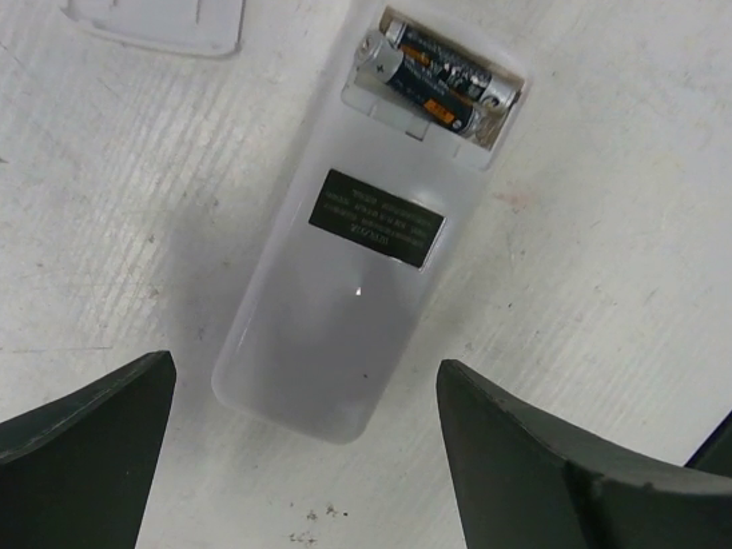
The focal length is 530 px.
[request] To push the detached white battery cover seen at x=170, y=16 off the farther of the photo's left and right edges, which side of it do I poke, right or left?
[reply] Left.
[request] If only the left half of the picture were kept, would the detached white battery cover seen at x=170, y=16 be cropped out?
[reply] No.
